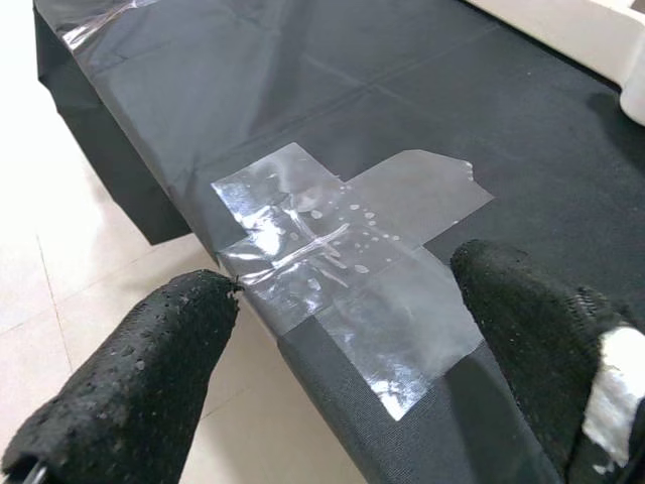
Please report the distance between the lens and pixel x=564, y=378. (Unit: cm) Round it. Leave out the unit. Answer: 7
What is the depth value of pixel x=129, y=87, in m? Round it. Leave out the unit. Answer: 0.31
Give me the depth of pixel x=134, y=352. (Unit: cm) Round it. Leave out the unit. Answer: 6
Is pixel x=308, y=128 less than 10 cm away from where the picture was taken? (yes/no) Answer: no
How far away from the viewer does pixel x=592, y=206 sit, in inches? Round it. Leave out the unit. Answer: 7
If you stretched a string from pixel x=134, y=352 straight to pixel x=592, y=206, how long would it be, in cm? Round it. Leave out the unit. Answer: 20
